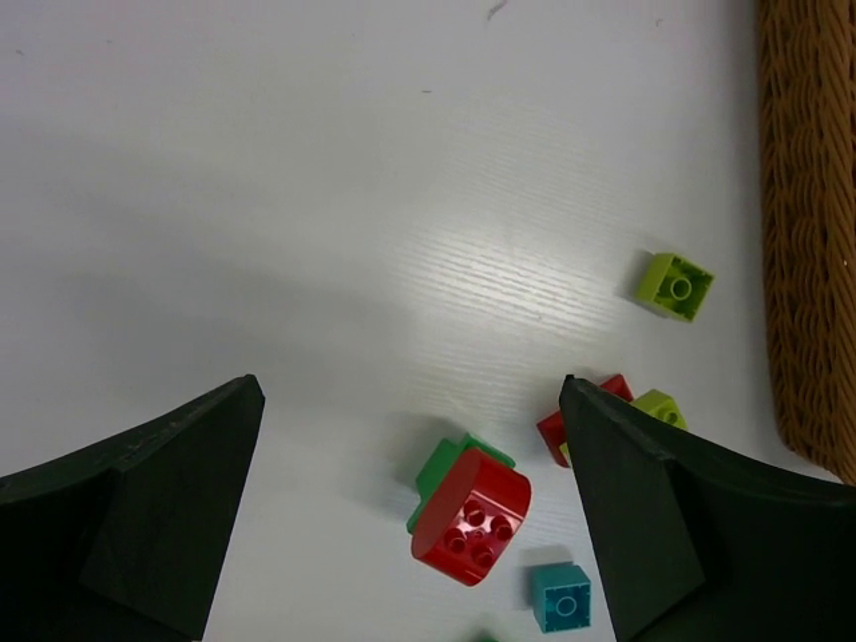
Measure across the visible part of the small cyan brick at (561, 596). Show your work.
Real size ≈ 3.7 cm
Opposite edges: (532, 600), (590, 594)
Size in pixels = √((590 - 532)² + (600 - 594)²) = 58 px
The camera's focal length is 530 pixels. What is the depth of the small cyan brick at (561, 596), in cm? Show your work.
Depth = focal length × real size / size in pixels = 530 × 3.7 / 58 = 33.8 cm
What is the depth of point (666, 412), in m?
0.272
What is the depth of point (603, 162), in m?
0.312
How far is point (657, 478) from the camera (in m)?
0.088
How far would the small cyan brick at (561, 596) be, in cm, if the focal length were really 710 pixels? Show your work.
Depth = focal length × real size / size in pixels = 710 × 3.7 / 58 = 45.3 cm
